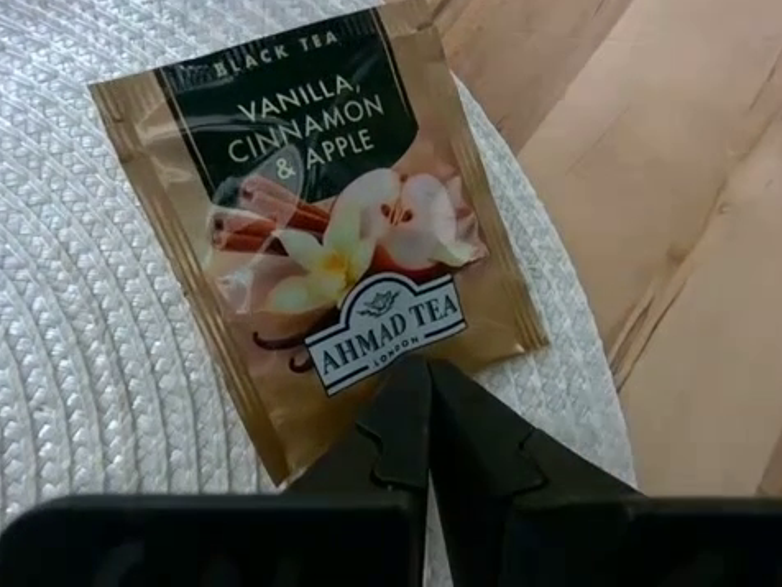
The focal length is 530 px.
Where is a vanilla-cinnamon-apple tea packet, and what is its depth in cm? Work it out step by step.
Position in the image: (291, 137)
Opposite edges: (183, 284), (476, 155)
Span in pixels = √((476 − 183)² + (284 − 155)²) = 320 px
Actual span ≈ 6.6 cm
Depth = focal length × actual span ÷ span in pixels = 530 × 6.6 ÷ 320 = 10.9 cm
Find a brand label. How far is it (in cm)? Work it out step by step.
Position in the image: (401, 314)
Opposite edges: (310, 356), (454, 284)
Span in pixels = √((454 − 310)² + (356 − 284)²) = 161 px
Actual span ≈ 3.3 cm
Depth = focal length × actual span ÷ span in pixels = 530 × 3.3 ÷ 161 = 10.9 cm
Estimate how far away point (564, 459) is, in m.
0.07
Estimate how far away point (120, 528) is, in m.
0.03
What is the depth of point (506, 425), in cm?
7.6
